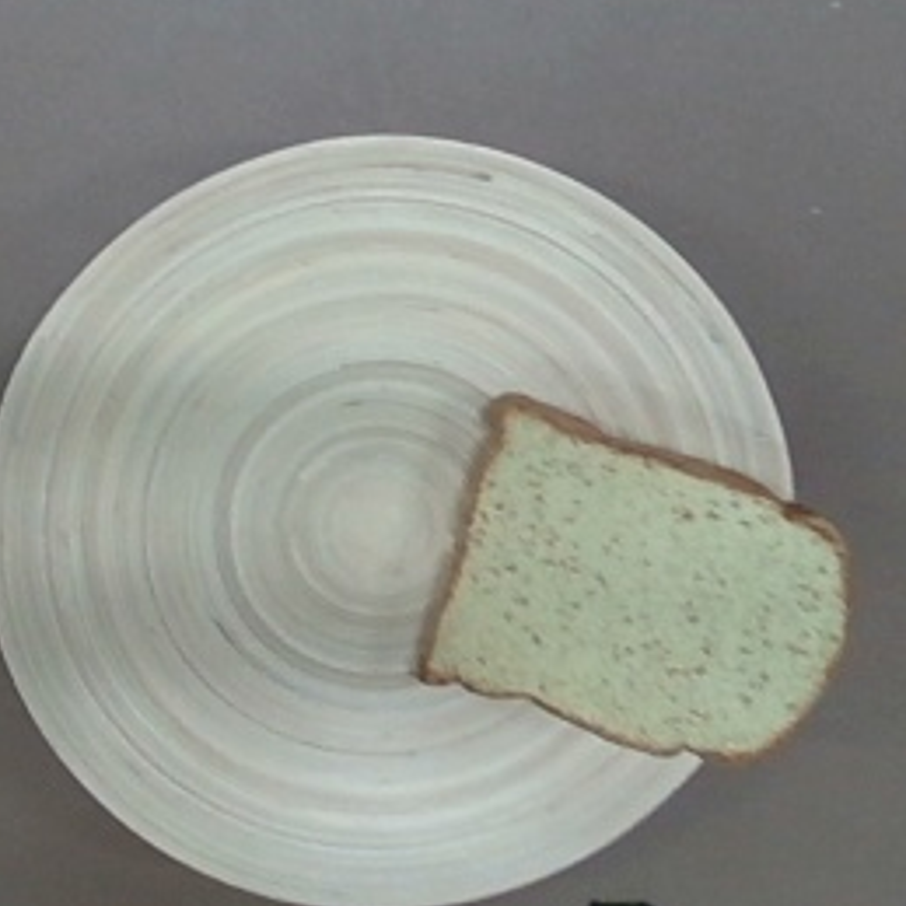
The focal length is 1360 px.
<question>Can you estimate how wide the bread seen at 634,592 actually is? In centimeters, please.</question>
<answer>It's about 14 centimeters across.</answer>
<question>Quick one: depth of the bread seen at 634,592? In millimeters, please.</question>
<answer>I'd estimate 497 millimeters.</answer>
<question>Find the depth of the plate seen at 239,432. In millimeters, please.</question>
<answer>Maybe 518 millimeters.</answer>
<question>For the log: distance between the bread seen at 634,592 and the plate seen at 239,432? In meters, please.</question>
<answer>Roughly 0.16 meters in a straight line.</answer>
